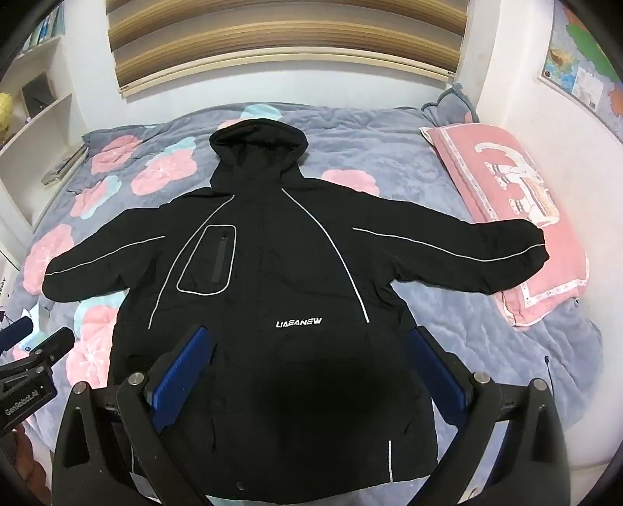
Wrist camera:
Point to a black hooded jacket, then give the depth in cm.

(273, 253), 47 centimetres

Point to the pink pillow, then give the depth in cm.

(494, 188), 51 centimetres

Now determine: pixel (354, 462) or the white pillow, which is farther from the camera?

White pillow not found

